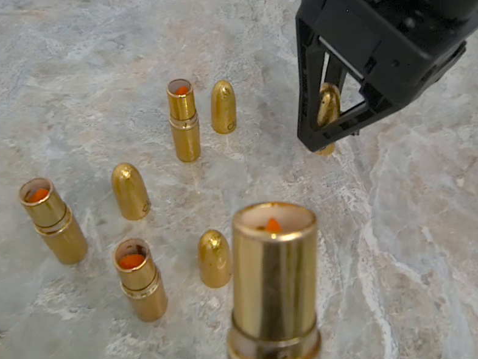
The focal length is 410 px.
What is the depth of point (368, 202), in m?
0.286
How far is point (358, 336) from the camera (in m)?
0.231
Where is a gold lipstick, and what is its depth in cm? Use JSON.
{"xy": [273, 337], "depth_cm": 7.0}
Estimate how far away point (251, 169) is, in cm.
29.7
